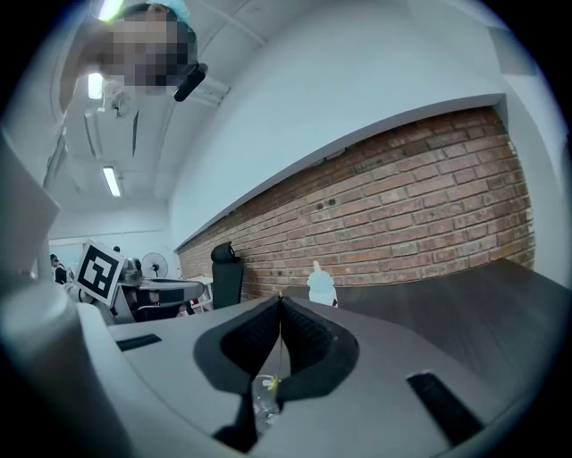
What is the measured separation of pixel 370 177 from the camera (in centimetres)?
53.7

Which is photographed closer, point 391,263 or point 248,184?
point 391,263

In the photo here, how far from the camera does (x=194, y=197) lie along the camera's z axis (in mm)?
1591

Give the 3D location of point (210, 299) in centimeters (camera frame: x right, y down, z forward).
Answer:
(-92.3, 86.5, 147.6)

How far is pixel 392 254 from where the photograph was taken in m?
0.50

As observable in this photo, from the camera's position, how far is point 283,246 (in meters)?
0.88

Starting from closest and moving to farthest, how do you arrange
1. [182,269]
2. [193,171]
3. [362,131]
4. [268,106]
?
[362,131]
[268,106]
[193,171]
[182,269]

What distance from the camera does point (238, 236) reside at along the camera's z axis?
121.1 centimetres

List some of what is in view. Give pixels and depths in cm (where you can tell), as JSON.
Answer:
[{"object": "cup", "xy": [262, 401]}, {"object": "handle", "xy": [280, 353]}, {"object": "jug", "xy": [322, 287], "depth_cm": 37.4}]

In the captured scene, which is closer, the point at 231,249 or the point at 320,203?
the point at 320,203

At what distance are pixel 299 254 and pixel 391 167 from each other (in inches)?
26.09

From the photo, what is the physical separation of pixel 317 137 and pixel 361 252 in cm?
57.8

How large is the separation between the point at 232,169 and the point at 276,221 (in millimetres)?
548

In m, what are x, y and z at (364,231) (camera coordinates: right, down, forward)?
(0.377, 0.002, 0.575)

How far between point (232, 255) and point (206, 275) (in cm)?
127.4

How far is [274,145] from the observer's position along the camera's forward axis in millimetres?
691

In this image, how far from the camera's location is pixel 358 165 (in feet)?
1.84

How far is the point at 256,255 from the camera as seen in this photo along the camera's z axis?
1.06 metres
